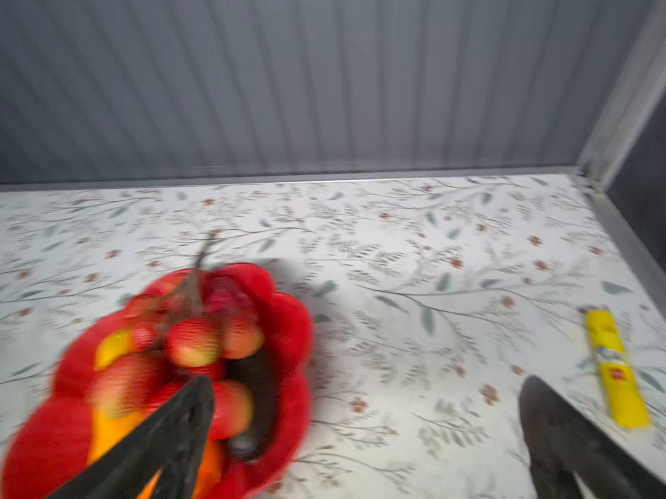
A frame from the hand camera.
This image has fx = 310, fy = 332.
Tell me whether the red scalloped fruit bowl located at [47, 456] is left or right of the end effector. Left
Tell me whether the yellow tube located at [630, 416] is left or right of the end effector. Right
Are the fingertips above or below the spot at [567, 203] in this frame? Below
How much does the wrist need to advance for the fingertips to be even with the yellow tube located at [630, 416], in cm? 10.0 cm
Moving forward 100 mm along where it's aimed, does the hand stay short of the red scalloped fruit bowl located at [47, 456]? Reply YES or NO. NO
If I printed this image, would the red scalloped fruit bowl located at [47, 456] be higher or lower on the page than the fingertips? Lower
